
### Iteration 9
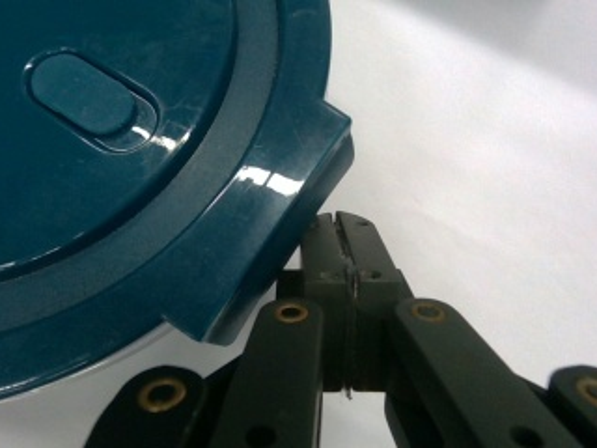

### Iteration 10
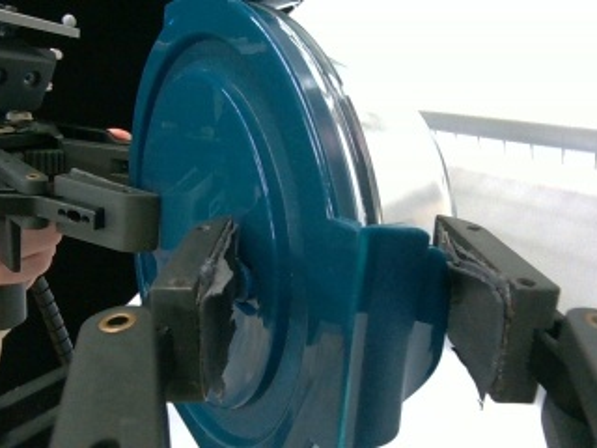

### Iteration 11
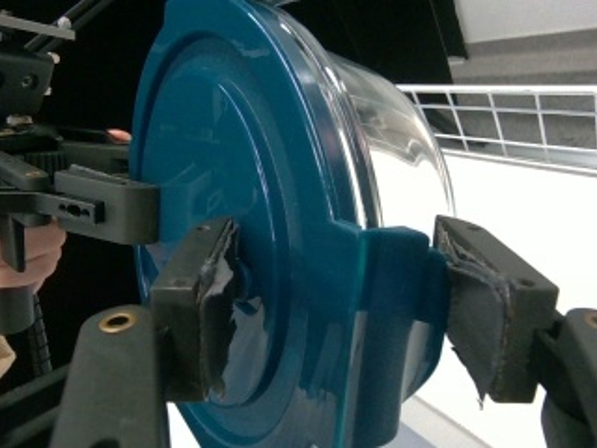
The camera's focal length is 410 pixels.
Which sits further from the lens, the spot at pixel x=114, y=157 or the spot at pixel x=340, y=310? spot at pixel x=114, y=157
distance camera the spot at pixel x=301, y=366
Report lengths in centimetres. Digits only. 8.4
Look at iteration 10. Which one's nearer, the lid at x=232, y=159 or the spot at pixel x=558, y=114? lid at x=232, y=159
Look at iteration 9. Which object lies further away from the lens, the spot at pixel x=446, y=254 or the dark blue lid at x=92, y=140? spot at pixel x=446, y=254
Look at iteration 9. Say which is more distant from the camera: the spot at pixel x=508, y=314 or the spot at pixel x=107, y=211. spot at pixel x=508, y=314
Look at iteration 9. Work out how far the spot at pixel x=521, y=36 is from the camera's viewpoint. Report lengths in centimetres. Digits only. 17.5
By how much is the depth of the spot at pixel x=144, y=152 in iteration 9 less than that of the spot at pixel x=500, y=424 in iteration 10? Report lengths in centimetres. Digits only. 18.6
